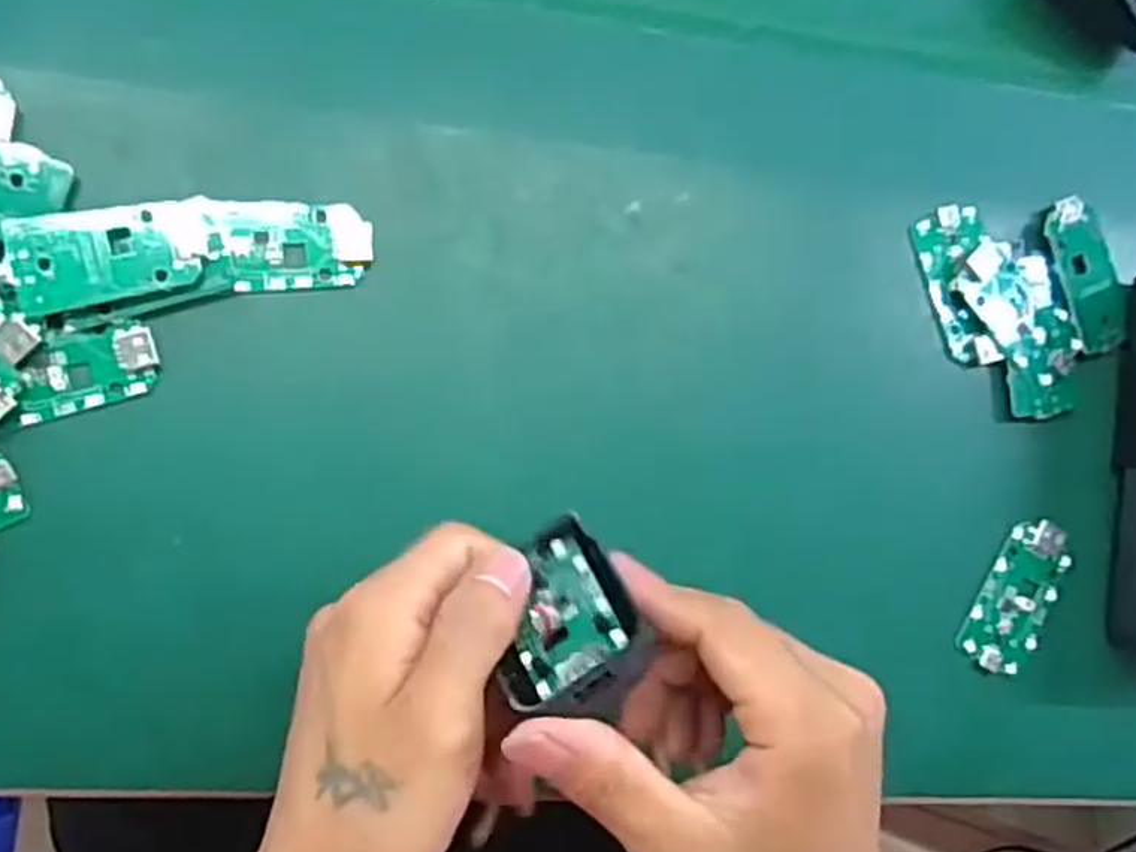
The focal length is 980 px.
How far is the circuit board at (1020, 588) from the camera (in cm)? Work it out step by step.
Edge pixels: (1052, 521), (981, 673)
Actual size ≈ 6.9 cm
Size in pixels = √((1052 - 981)² + (673 - 521)²) = 168 px
Distance from the camera = focal length · actual size / size in pixels = 980 · 6.9 / 168 = 40.2 cm
